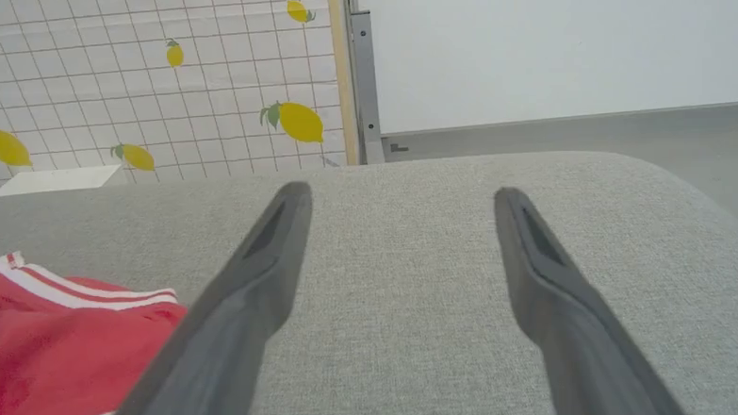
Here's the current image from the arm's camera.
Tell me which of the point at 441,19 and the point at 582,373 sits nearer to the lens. the point at 582,373
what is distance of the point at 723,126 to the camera roughly 1.205 m
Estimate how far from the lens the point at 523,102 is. roughly 1.107 m
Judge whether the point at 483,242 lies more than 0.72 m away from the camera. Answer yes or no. no
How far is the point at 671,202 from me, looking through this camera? roughly 0.348 m
